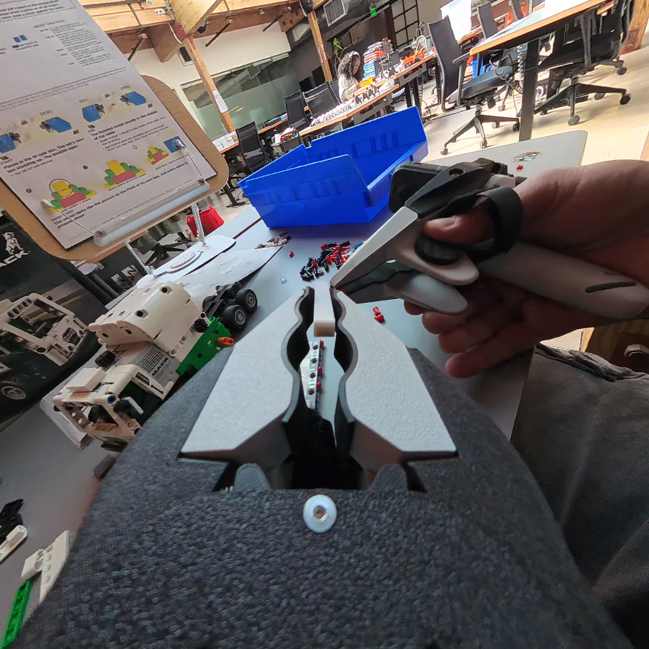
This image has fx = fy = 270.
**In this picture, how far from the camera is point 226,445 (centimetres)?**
From the lens, point 226,445 is about 6.5 centimetres away.

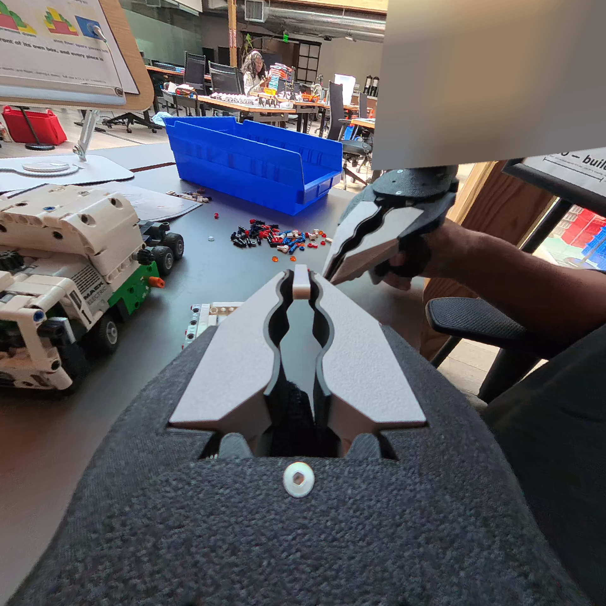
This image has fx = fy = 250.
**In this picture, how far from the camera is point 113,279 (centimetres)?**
From the lens, point 113,279 is about 18.8 centimetres away.

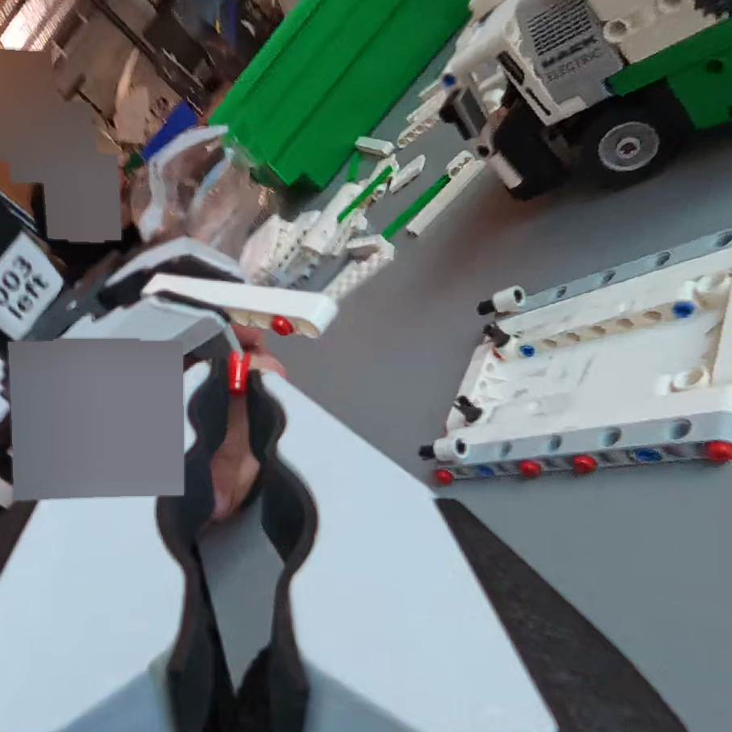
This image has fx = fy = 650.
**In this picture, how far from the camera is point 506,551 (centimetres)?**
From the lens, point 506,551 is about 8.9 centimetres away.

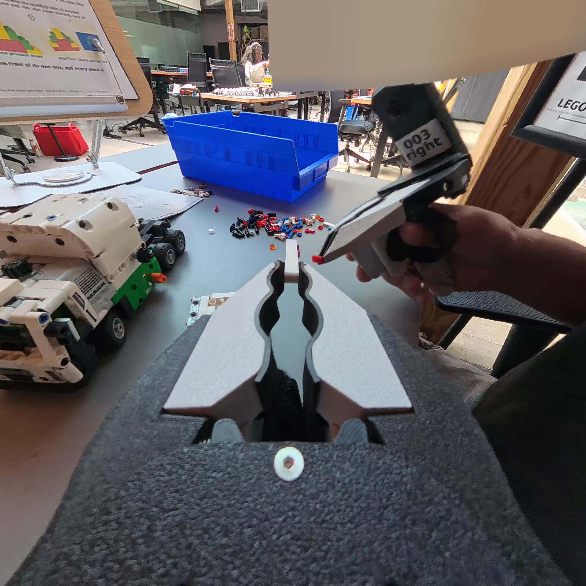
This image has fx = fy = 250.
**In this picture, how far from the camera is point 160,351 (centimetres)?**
From the lens, point 160,351 is about 20.8 centimetres away.

